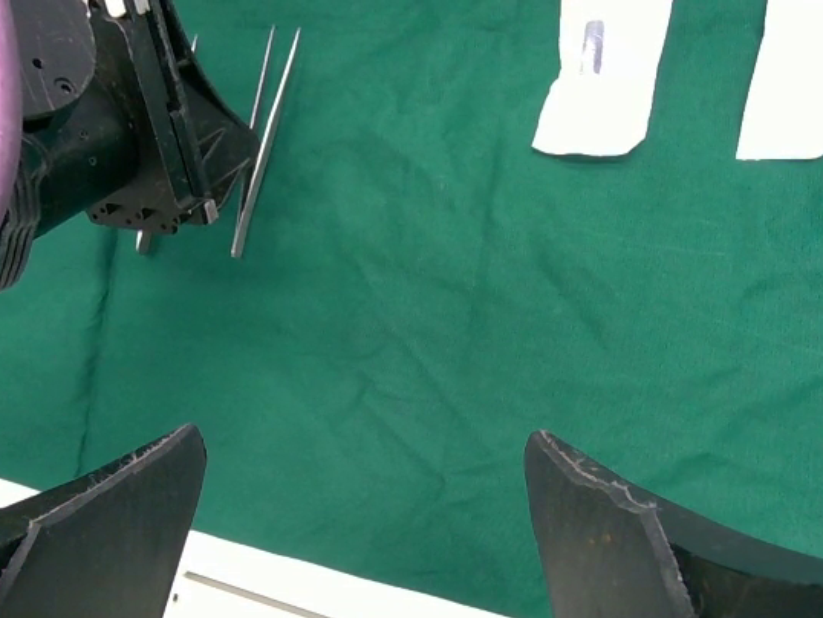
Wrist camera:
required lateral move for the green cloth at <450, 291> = right
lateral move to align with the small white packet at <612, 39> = 115 millimeters to the right
